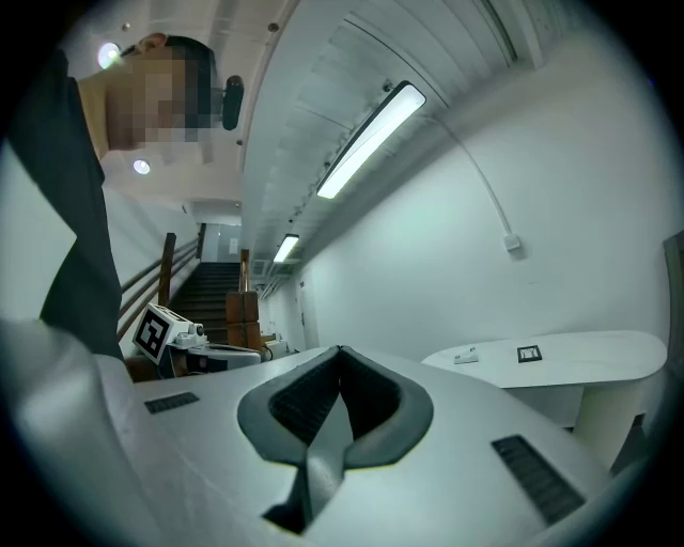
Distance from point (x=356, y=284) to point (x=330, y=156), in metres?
About 1.439 metres

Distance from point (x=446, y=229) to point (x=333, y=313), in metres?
About 1.943 metres

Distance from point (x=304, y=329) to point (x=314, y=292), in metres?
About 1.281 metres

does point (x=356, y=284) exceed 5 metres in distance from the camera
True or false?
False

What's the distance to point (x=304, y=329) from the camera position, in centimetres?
About 371.9 centimetres

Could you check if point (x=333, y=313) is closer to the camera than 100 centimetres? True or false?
False

